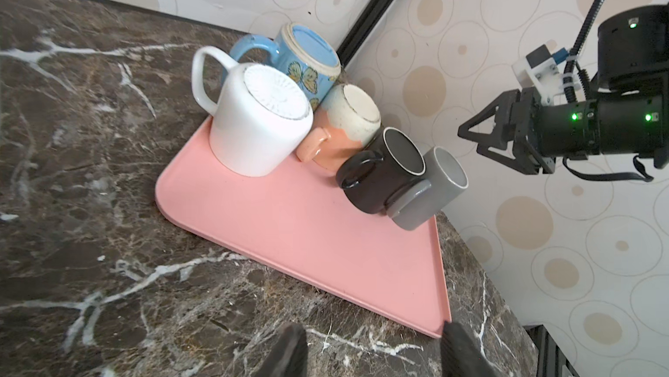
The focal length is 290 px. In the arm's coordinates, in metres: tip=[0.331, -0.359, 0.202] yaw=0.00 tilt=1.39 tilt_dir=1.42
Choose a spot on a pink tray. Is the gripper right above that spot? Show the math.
Pink tray: at (285, 216)
Spot straight below the gripper: below the picture
Gap right in the picture ≈ 0.019 m
Gap up in the picture ≈ 0.189 m
Picture right, in the arm's axes = (cos(yaw), sin(yaw)) = (cos(0.00), sin(0.00)) = (1.000, 0.000)
Picture up, in the arm's axes = (-sin(yaw), cos(yaw)) = (0.000, 1.000)
Move = gap right × picture right + gap up × picture up = 0.019 × (1.000, 0.000) + 0.189 × (0.000, 1.000) = (0.019, 0.189) m
New position = tip + move = (0.331, -0.359) + (0.019, 0.189) = (0.350, -0.170) m
Length of the move = √(0.019² + 0.189²) = 0.190 m
Lined up (within 0.02 m)? 0.190 ≥ 0.02, so no
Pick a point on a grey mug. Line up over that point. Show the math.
Grey mug: at (421, 200)
Spot straight below the gripper: below the picture
Gap right in the picture ≈ 0.186 m
Gap up in the picture ≈ 0.264 m
Picture right, in the arm's axes = (cos(yaw), sin(yaw)) = (cos(0.00), sin(0.00)) = (1.000, 0.000)
Picture up, in the arm's axes = (-sin(yaw), cos(yaw)) = (0.000, 1.000)
Move = gap right × picture right + gap up × picture up = 0.186 × (1.000, 0.000) + 0.264 × (0.000, 1.000) = (0.186, 0.264) m
New position = tip + move = (0.331, -0.359) + (0.186, 0.264) = (0.517, -0.095) m
Length of the move = √(0.186² + 0.264²) = 0.323 m
Lined up before the move (within 0.02 m)? 0.323 ≥ 0.02, so no
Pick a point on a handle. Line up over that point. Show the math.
Handle: at (212, 51)
Spot straight below the gripper: below the picture
Gap right in the picture ≈ -0.122 m
Gap up in the picture ≈ 0.263 m
Picture right, in the arm's axes = (cos(yaw), sin(yaw)) = (cos(0.00), sin(0.00)) = (1.000, 0.000)
Picture up, in the arm's axes = (-sin(yaw), cos(yaw)) = (0.000, 1.000)
Move = gap right × picture right + gap up × picture up = -0.122 × (1.000, 0.000) + 0.263 × (0.000, 1.000) = (-0.122, 0.263) m
New position = tip + move = (0.331, -0.359) + (-0.122, 0.263) = (0.209, -0.096) m
Length of the move = √((-0.122)² + 0.263²) = 0.290 m
Lined up before the move (within 0.02 m)? 0.290 ≥ 0.02, so no
